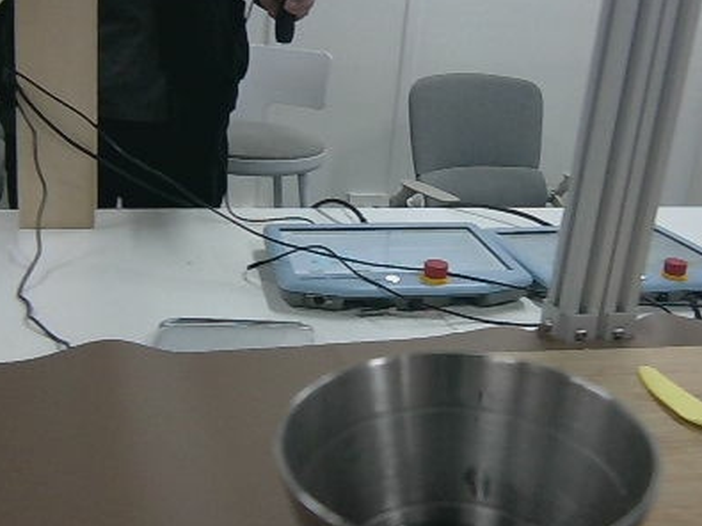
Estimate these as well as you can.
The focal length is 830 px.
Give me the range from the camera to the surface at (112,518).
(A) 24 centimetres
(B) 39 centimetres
(B) 39 centimetres

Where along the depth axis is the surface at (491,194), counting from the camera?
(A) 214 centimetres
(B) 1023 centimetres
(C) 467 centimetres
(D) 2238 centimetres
(A) 214 centimetres

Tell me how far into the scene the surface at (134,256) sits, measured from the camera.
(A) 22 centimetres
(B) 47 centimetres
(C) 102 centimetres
(C) 102 centimetres

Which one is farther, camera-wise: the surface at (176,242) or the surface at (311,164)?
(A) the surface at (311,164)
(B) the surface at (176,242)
(A) the surface at (311,164)

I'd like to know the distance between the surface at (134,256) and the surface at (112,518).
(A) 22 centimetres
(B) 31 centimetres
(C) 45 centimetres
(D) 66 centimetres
(D) 66 centimetres

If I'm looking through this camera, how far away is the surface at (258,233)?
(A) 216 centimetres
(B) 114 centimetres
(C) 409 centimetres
(B) 114 centimetres

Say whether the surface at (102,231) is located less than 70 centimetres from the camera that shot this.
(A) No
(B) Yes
(A) No

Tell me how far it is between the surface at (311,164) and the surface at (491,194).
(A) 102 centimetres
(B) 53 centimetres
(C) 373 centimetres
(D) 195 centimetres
(B) 53 centimetres

